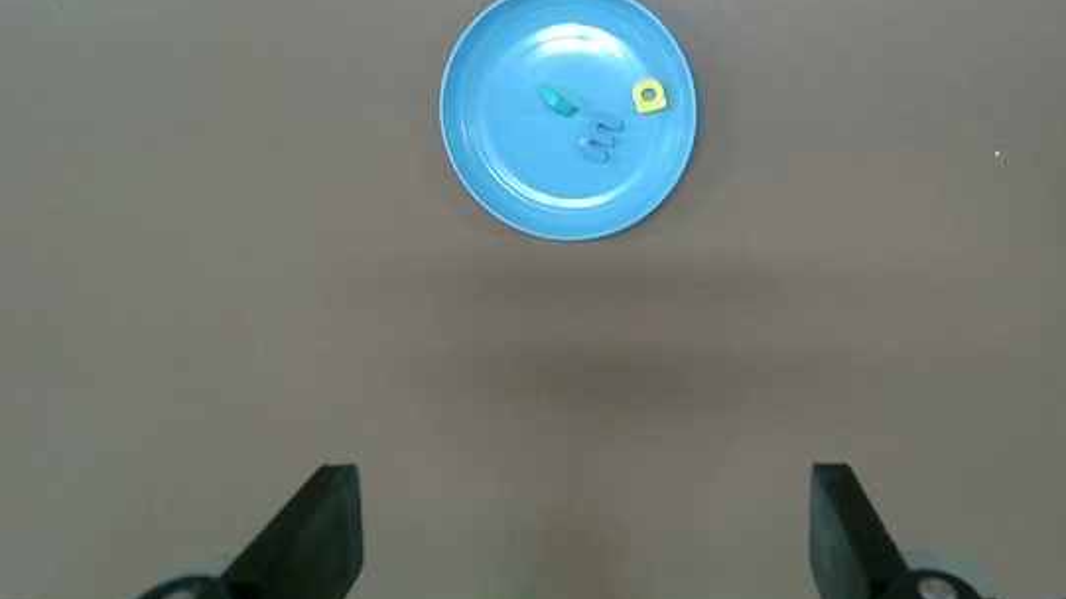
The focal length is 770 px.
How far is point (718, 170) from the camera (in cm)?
60.8
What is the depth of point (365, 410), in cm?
65.1
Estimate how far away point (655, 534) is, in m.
0.655
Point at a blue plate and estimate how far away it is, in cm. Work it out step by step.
Position in the image: (515, 154)
Endpoints: (440, 111), (698, 111)
Apparent span = 698 − 440 = 258 px
Actual span ≈ 19.9 cm
Depth = focal length × actual span / apparent span = 770 × 19.9 / 258 = 59.4 cm
